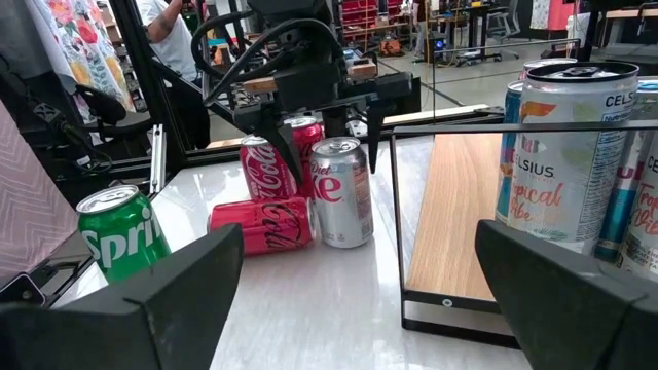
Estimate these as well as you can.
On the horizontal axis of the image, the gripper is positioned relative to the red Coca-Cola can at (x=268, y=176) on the right.
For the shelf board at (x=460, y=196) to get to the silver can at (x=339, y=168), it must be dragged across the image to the left.
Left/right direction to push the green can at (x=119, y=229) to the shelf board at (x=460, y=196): right.
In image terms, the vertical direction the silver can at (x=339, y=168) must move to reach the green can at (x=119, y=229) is down.
